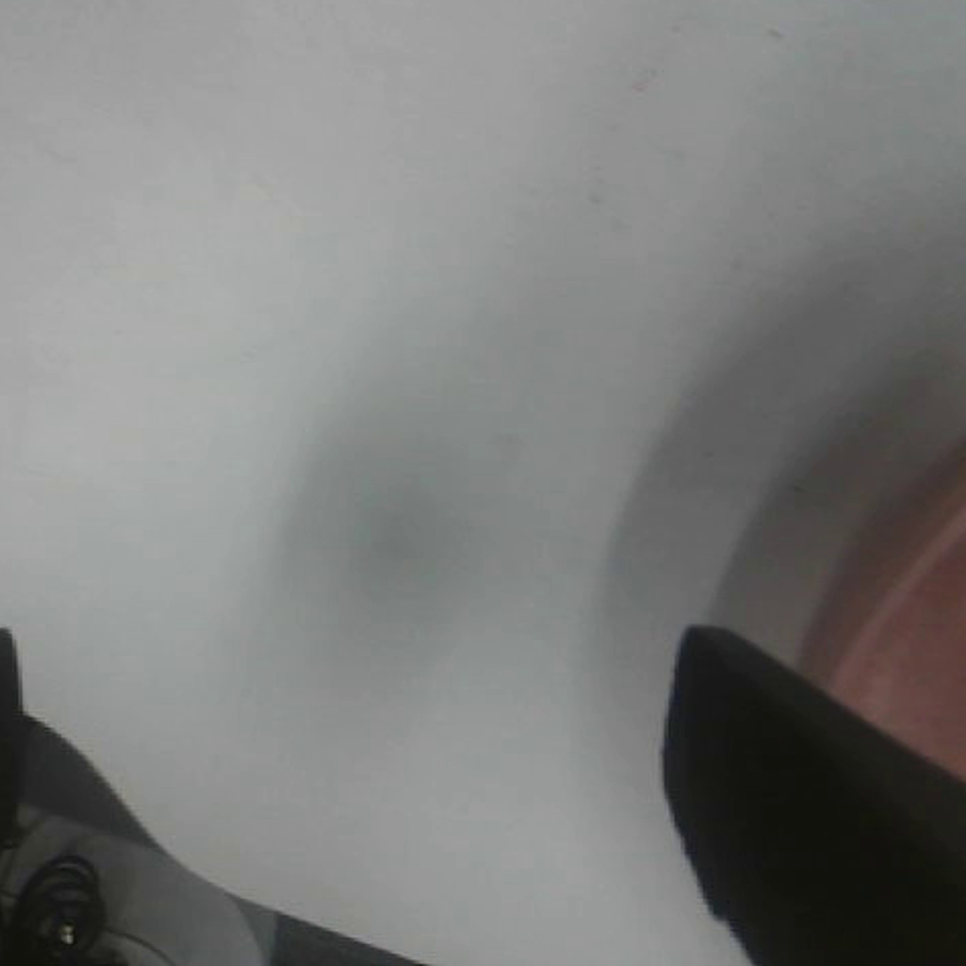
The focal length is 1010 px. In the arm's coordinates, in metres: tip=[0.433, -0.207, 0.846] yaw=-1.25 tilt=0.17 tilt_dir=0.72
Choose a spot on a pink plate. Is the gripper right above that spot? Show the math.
Pink plate: pixel (920, 602)
Going straight down, the gripper lands at: (357, 498)
Offset right in the picture ~ 0.111 m
Offset up in the picture ~ -0.016 m
Picture right, in the arm's axes = (cos(yaw), sin(yaw)) = (cos(-1.25), sin(-1.25)) = (0.315, -0.949)
Picture up, in the arm's axes = (-sin(yaw), cos(yaw)) = (0.949, 0.315)
Move = offset right * picture right + offset up * picture up = 0.111 * (0.315, -0.949) + (-0.016) * (0.949, 0.315) = (0.020, -0.110) m
New position = tip + move = (0.433, -0.207) + (0.020, -0.110) = (0.453, -0.317) m
Distance to move = sqrt(0.020**2 + (-0.110)**2) = 0.112 m
Lined up (within 0.02 m)? 0.112 >= 0.02, so no
